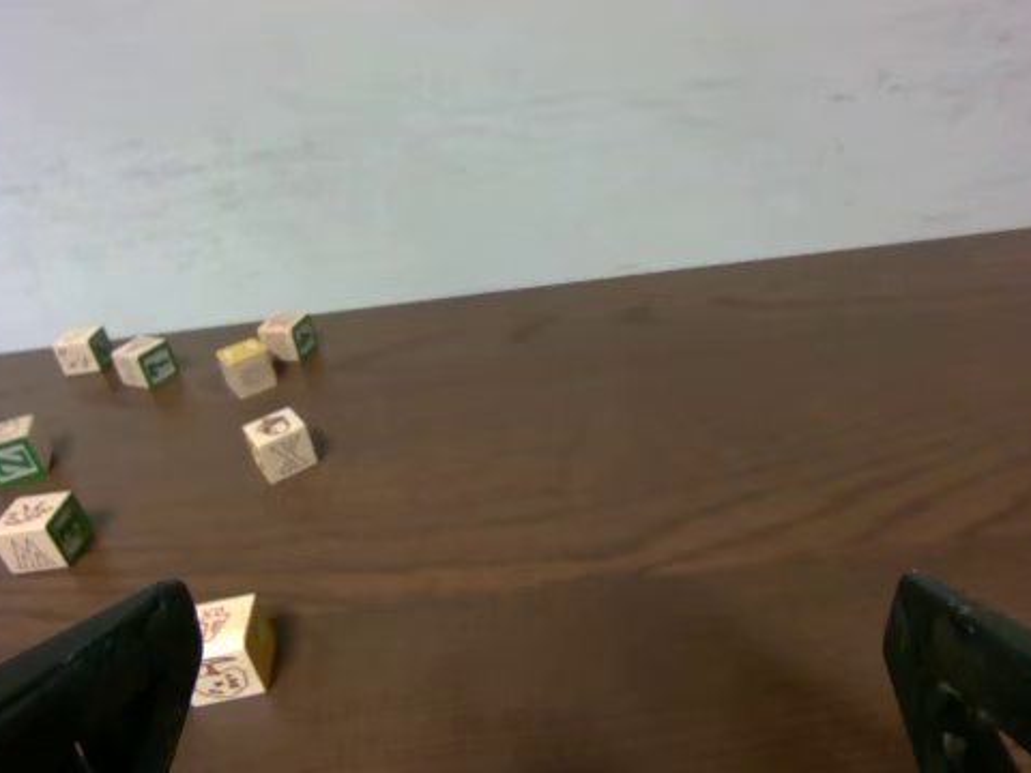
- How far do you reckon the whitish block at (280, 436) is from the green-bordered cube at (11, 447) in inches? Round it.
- approx. 7 inches
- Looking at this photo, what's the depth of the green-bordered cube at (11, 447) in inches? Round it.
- approx. 17 inches
